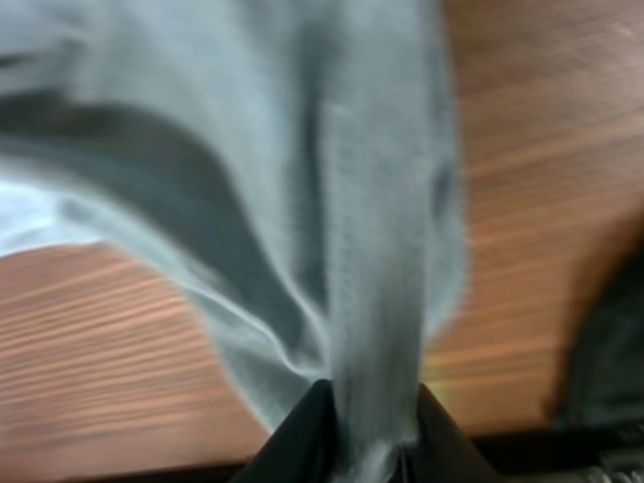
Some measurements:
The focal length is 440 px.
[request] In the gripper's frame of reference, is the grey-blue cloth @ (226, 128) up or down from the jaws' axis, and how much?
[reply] up: 5.0 centimetres
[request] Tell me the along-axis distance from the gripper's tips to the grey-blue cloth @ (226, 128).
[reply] 4.8 centimetres
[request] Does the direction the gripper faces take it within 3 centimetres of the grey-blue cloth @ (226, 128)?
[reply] no
